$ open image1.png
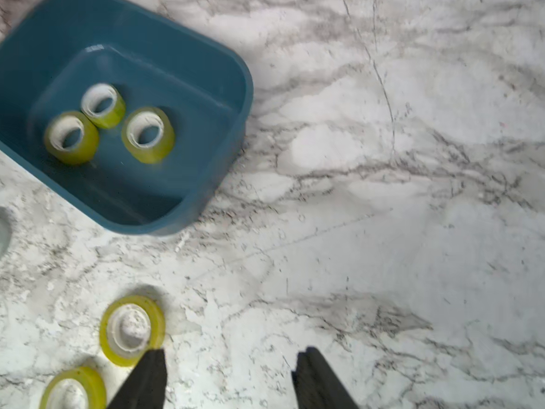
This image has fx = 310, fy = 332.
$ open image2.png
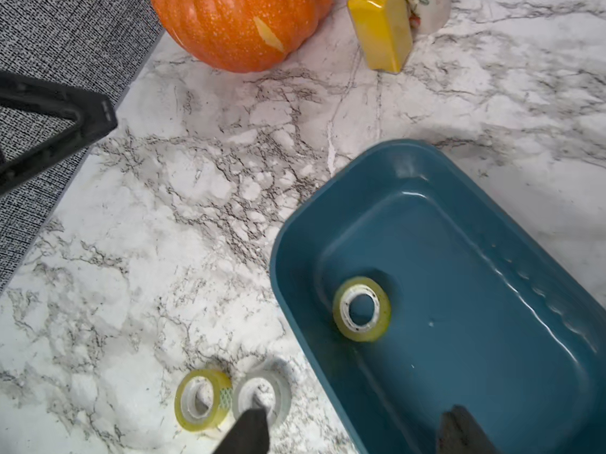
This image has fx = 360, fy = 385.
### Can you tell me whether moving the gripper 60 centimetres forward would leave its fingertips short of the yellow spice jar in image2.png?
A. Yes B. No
B

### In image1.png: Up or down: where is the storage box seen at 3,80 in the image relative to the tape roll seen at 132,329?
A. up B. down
A

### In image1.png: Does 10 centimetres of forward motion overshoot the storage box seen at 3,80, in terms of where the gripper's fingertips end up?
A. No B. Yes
A

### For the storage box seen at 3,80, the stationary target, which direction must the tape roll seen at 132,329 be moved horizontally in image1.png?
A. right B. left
B

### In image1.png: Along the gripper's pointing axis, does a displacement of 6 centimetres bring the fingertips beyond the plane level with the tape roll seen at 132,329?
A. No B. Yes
A

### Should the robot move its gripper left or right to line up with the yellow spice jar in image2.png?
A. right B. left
A

